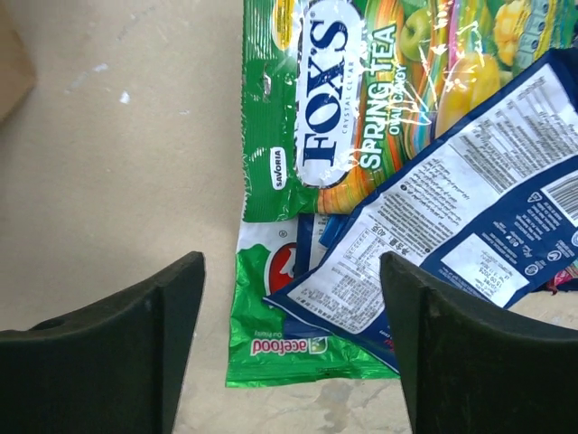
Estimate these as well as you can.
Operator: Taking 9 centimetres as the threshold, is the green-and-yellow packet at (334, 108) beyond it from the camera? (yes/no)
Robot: Yes.
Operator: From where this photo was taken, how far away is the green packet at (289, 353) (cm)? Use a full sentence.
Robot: Along the camera's viewing axis, the green packet at (289, 353) is 24.1 centimetres out.
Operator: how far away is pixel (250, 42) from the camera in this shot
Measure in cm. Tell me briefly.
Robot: The distance between the lens and pixel (250, 42) is 17.2 centimetres.
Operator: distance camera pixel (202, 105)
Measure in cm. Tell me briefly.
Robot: Pixel (202, 105) lies at roughly 23.0 centimetres from the camera.
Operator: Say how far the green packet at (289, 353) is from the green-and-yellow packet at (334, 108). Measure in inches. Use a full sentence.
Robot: As the crow flies, the green packet at (289, 353) to the green-and-yellow packet at (334, 108) is 6.4 inches.
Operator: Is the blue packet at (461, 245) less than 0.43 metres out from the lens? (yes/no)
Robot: Yes.
